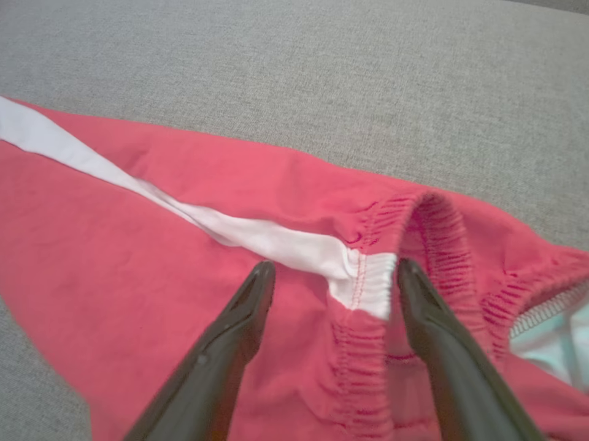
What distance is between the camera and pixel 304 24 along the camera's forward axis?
0.23m

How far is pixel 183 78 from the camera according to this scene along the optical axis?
0.710ft

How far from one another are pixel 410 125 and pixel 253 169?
0.09 metres

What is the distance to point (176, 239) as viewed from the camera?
13.4 centimetres

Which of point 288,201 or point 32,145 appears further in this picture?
point 32,145

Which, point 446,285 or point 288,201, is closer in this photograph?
point 446,285

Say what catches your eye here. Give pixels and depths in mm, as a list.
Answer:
- gathered elastic waistband (429, 233): 110 mm

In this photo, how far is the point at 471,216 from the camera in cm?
11.5

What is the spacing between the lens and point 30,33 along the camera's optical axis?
29.3cm

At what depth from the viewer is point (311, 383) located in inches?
3.81

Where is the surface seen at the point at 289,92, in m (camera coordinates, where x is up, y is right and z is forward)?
(0.079, -0.002, 0.193)

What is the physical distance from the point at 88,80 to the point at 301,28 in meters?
0.16

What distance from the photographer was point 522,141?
0.495 ft

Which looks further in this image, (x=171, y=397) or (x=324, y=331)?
(x=324, y=331)

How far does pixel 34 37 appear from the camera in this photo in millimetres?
288

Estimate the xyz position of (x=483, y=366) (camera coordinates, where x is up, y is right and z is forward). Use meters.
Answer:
(-0.032, 0.041, 0.059)

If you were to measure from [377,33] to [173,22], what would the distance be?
0.528 ft
